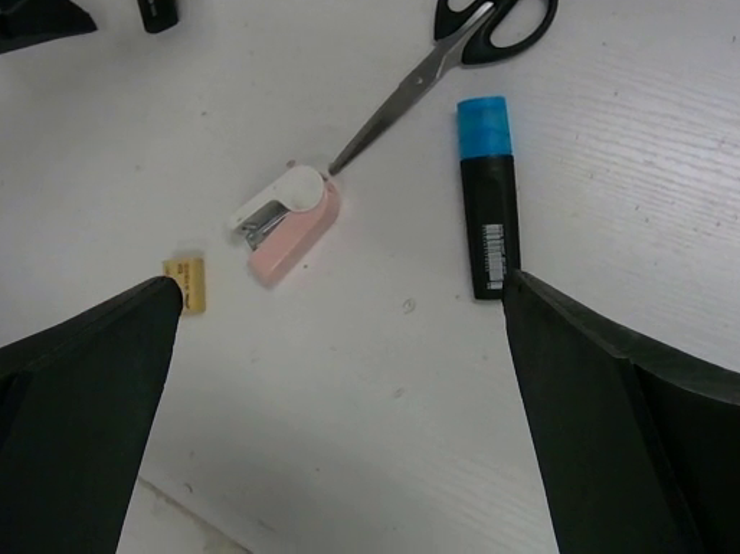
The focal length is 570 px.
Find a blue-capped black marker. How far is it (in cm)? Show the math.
Location: (487, 157)
Edges: (480, 98), (499, 298)
Size in the image = sqrt((499 - 480)^2 + (298 - 98)^2) = 201 px
Real size: about 10.3 cm
Depth = focal length * real size / size in the image = 570 * 10.3 / 201 = 29.2 cm
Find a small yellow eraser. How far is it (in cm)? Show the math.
Location: (186, 269)
Edges: (183, 257), (186, 313)
Size in the image = sqrt((186 - 183)^2 + (313 - 257)^2) = 56 px
Real size: about 3.3 cm
Depth = focal length * real size / size in the image = 570 * 3.3 / 56 = 33.6 cm
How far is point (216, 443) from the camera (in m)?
0.323
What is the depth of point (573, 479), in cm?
10.0
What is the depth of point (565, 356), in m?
0.104
